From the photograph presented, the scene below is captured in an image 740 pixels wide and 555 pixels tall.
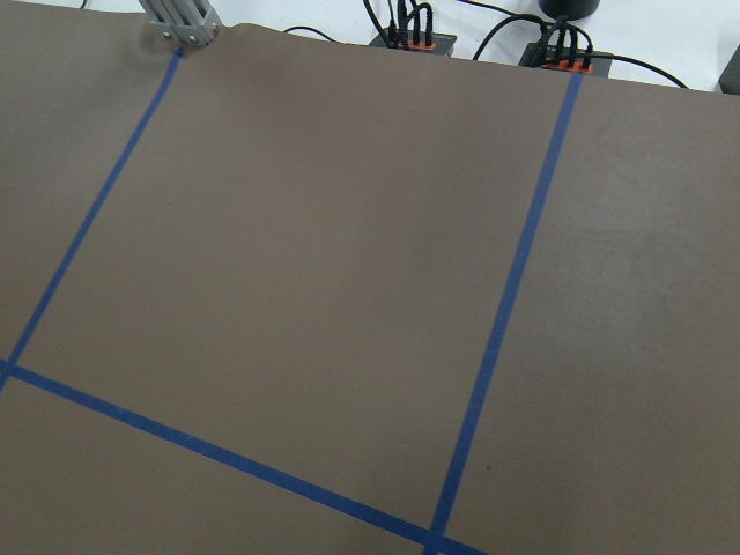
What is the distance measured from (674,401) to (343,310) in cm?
24.5

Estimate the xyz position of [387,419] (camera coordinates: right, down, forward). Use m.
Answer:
(0.013, 0.106, 0.393)

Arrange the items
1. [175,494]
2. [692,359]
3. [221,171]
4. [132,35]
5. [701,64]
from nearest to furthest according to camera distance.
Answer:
1. [692,359]
2. [175,494]
3. [221,171]
4. [701,64]
5. [132,35]

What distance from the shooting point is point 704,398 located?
35.9 centimetres

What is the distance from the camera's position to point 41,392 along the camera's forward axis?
1.491 ft

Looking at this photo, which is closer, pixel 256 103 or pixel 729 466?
pixel 729 466

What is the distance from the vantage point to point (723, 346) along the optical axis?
14.50 inches

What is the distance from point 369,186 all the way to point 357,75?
0.405ft

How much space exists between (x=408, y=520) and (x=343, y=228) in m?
0.233

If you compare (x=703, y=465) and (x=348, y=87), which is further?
(x=348, y=87)

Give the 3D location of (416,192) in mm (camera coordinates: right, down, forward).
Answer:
(40, -71, 456)

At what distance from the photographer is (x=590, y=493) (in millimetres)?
352

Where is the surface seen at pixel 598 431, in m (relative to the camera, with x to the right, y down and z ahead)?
(0.156, 0.107, 0.364)

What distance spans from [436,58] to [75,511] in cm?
49.3

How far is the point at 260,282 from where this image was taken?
45.3 centimetres

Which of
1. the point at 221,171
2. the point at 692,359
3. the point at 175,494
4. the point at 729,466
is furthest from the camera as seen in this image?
the point at 221,171

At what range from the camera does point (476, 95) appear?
1.573 ft

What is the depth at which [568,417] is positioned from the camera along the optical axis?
0.371 meters

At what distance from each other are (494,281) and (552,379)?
0.085 metres

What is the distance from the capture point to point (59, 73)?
1.948 ft

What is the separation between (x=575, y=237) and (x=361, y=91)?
0.783ft

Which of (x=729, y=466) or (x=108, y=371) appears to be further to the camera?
(x=108, y=371)

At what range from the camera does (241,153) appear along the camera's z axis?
0.506m
